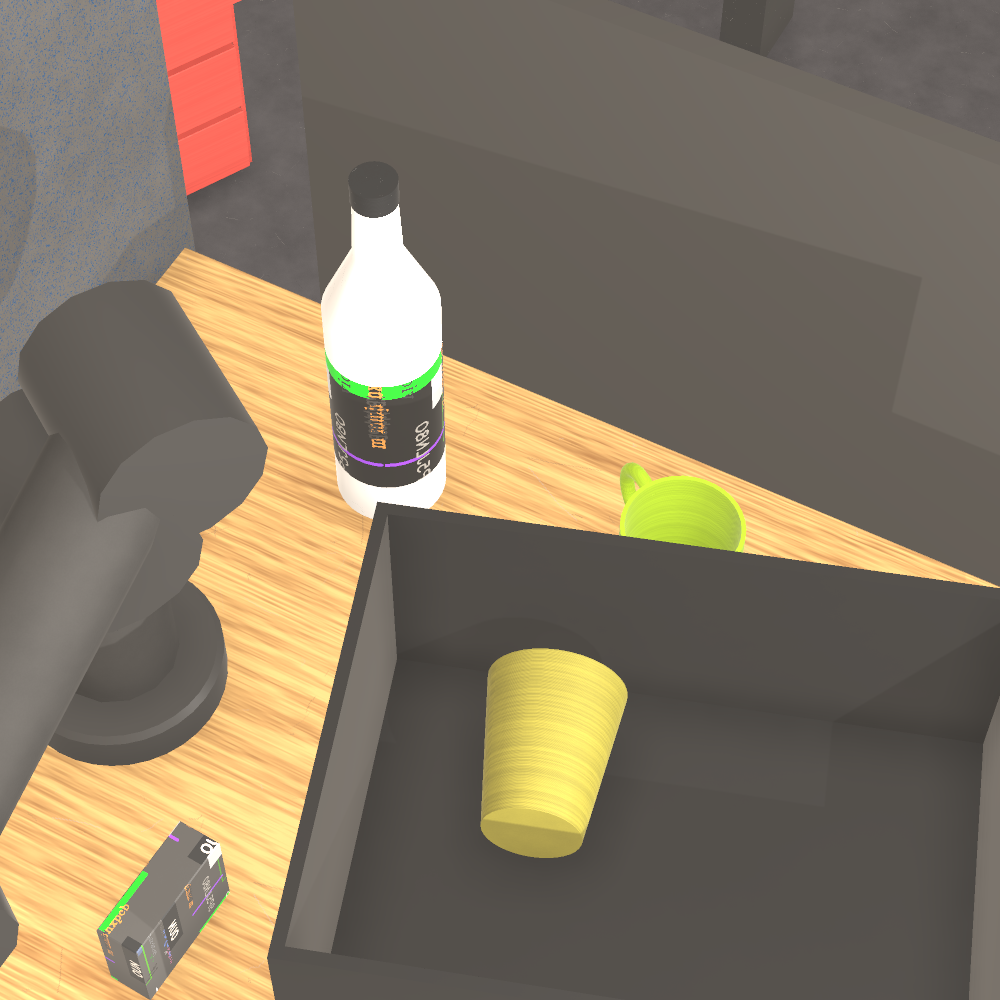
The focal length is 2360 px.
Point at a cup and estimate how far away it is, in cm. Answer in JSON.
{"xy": [546, 748], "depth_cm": 142.2}
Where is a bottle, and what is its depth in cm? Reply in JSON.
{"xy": [384, 357], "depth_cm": 147.3}
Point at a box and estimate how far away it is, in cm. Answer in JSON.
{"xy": [164, 910], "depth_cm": 137.8}
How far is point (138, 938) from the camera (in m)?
1.368
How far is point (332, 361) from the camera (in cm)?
150.3
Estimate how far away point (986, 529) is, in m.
1.887
